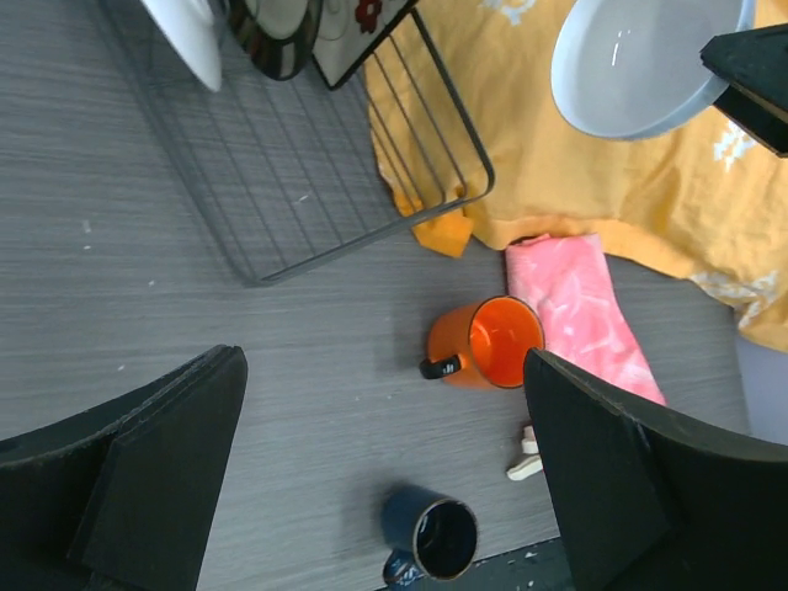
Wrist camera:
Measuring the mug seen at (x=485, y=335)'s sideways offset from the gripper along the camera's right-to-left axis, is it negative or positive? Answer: negative
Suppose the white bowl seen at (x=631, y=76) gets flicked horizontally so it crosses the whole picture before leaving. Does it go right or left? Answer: left
